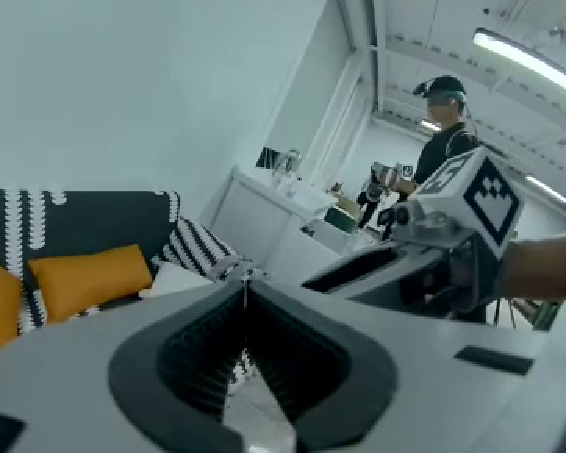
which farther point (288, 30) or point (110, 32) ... point (288, 30)
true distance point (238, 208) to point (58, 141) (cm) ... 99.3
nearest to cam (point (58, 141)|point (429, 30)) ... point (58, 141)
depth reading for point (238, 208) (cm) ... 136.7
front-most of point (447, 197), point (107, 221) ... point (447, 197)
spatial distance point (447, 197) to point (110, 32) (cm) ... 79.5
